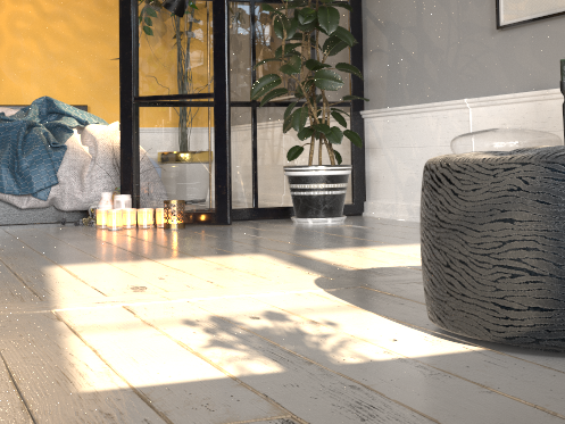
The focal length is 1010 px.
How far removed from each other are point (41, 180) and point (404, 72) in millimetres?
2028

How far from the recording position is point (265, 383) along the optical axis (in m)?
1.58

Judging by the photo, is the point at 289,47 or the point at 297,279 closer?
the point at 297,279

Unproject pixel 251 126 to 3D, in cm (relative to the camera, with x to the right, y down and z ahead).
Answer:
(-17, -47, 553)

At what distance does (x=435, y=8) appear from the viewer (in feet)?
16.1

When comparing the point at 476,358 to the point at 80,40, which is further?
the point at 80,40

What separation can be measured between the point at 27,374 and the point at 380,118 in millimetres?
4053

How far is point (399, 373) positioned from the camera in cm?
161

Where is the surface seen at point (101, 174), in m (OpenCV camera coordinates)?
(-1.00, -0.21, 5.61)

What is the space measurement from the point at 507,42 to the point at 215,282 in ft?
6.95

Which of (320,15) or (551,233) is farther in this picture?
(320,15)

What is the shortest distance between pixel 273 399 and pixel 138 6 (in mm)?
4045

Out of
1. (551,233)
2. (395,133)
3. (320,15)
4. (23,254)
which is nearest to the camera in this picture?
(551,233)

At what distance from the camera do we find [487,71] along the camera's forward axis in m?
4.51

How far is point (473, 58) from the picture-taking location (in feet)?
15.1

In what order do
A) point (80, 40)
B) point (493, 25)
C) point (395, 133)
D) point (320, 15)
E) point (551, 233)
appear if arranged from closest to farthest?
1. point (551, 233)
2. point (493, 25)
3. point (320, 15)
4. point (395, 133)
5. point (80, 40)

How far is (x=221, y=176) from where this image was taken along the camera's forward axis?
199 inches

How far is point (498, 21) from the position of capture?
14.2 ft

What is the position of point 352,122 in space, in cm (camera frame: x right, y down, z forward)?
(40, -51, 573)

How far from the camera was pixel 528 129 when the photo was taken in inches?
166

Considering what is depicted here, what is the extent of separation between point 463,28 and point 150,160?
5.71 feet

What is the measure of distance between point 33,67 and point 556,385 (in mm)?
6743

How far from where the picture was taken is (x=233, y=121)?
18.0ft
